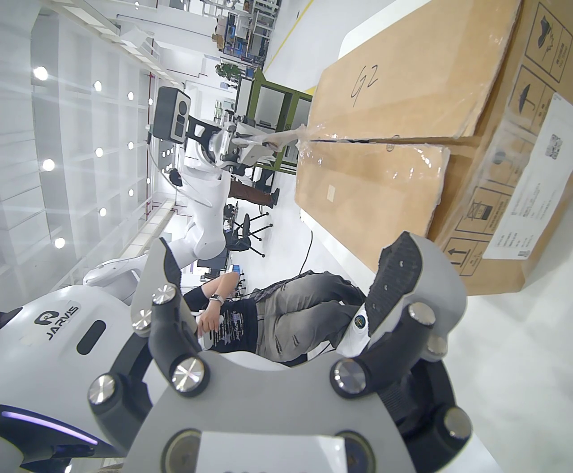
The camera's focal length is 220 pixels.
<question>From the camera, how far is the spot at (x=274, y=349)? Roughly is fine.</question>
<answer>101 centimetres</answer>
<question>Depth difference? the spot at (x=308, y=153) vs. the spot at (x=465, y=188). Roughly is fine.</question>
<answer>24 centimetres</answer>
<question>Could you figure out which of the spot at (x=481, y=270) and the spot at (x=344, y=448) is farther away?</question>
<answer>the spot at (x=481, y=270)</answer>
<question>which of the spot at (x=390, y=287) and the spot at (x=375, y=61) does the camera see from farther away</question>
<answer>the spot at (x=375, y=61)</answer>
